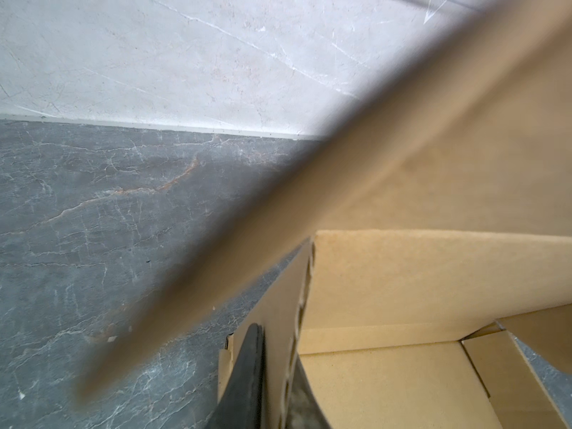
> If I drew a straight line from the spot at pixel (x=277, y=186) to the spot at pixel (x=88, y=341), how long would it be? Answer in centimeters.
Looks like 26.2 centimeters.
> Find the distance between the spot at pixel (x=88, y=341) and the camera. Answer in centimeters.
Depth: 19.3 centimeters.
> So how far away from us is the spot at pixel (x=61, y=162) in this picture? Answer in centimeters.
Its depth is about 27.0 centimeters.
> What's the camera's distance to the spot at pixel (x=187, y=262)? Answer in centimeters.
Maybe 25.3 centimeters.
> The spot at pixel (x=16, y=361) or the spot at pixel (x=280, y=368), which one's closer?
The spot at pixel (x=280, y=368) sits closer.
